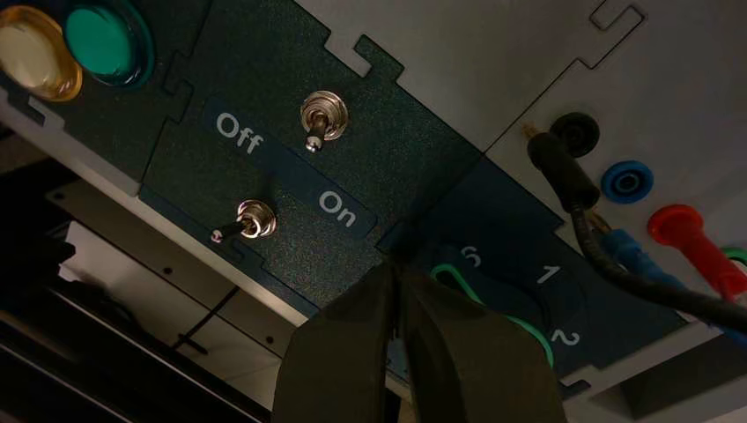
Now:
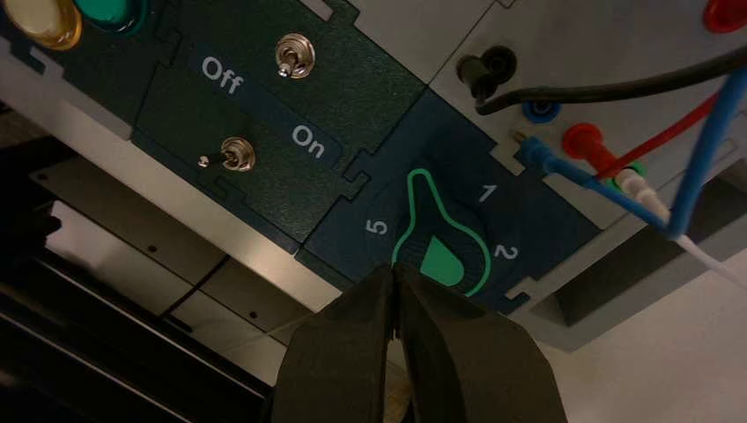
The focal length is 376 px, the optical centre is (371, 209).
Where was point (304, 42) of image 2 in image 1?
[335, 101]
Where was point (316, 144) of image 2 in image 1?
[346, 213]
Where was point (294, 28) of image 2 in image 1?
[324, 85]
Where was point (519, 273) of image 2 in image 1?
[579, 360]
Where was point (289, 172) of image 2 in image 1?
[314, 239]
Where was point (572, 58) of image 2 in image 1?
[670, 129]
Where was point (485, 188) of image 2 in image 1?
[546, 269]
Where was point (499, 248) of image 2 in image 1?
[558, 332]
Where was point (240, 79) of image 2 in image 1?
[260, 139]
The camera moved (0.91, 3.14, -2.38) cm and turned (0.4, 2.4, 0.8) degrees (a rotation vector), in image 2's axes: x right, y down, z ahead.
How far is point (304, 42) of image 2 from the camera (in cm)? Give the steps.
Same point in image 1: (335, 101)
Lens distortion: small
Corrected for the turn = (335, 101) rotated by (-0.4, -2.4, -0.8) degrees = (318, 104)
Parallax in y = 104 − 42 = 62 px
Pixels from centre = 104 − 209 = -105 px
Depth = (focal length × move down − pixels from centre × move ahead) ÷ parallax = (376 × 3.14 − (-105) × (-2.38)) ÷ 62 = (1180.64 − 249.9) ÷ 62 = 930.74 ÷ 62 = 15.0 cm
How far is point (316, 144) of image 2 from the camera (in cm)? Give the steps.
Same point in image 1: (346, 213)
Lens distortion: small
Corrected for the turn = (346, 213) rotated by (-0.4, -2.4, -0.8) degrees = (330, 216)
Parallax in y = 216 − 144 = 72 px
Pixels from centre = 216 − 209 = 7 px
Depth = (focal length × move down − pixels from centre × move ahead) ÷ parallax = (376 × 3.14 − 7 × (-2.38)) ÷ 72 = (1180.64 − (-16.66)) ÷ 72 = 1197.3 ÷ 72 = 16.6 cm
